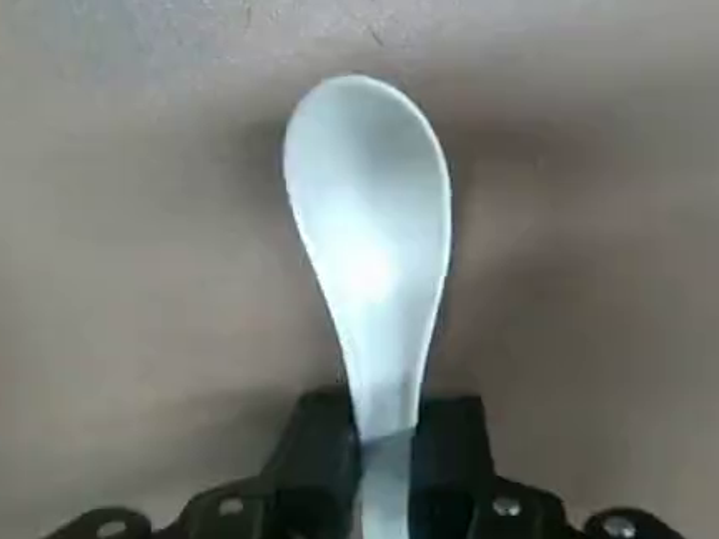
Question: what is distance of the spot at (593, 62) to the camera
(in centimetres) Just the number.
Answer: 14

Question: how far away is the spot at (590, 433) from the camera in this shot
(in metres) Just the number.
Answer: 0.16

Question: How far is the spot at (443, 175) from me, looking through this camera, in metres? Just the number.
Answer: 0.14

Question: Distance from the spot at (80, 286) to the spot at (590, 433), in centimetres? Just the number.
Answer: 13

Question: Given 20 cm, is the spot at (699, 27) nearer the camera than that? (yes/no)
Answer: Yes.

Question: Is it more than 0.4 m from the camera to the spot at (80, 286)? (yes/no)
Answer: No.

